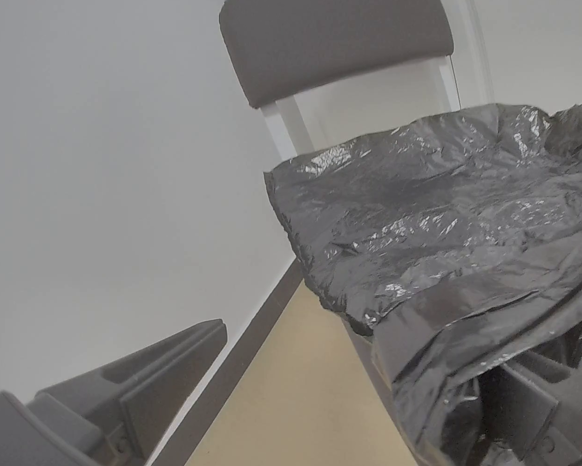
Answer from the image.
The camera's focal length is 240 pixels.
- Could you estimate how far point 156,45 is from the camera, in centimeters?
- I'd say 46.6 centimetres.
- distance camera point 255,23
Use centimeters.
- It's about 26.0 centimetres away.
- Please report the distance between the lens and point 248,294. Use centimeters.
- 73.9 centimetres or so.
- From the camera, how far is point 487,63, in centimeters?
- That's 30.4 centimetres.
